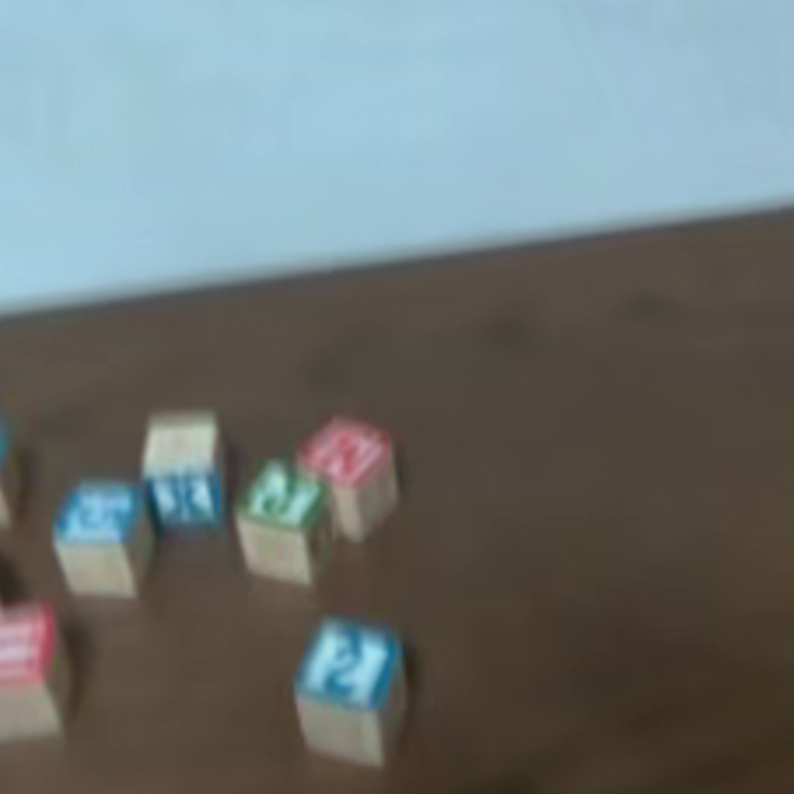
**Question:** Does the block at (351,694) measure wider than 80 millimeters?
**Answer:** No

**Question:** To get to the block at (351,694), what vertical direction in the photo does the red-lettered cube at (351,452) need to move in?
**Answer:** Down

